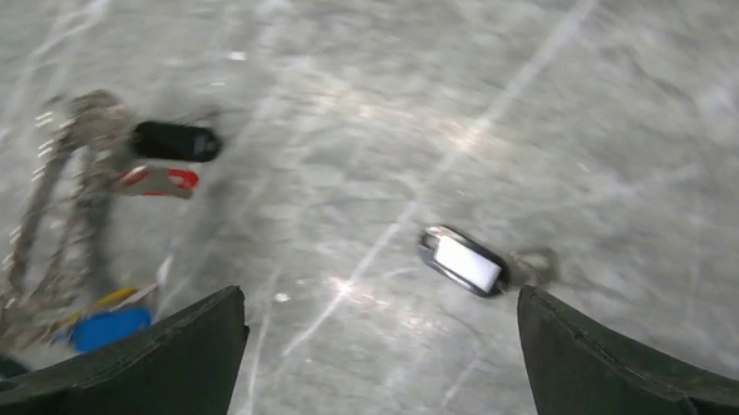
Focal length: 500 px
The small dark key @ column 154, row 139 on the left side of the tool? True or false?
true
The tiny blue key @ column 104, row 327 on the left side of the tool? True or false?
true
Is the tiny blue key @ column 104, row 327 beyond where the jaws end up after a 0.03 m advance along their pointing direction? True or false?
true
